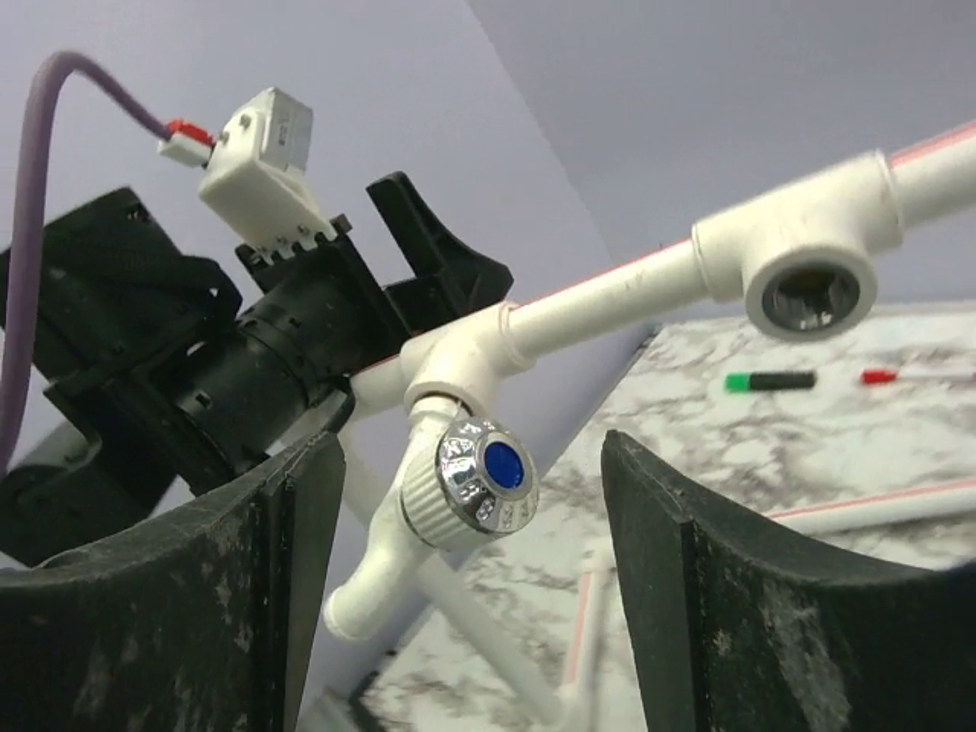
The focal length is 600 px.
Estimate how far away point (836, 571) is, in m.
0.064
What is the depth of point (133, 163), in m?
0.579
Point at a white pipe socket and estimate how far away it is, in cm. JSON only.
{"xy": [790, 250], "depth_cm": 18.0}
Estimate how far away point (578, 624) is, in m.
0.573
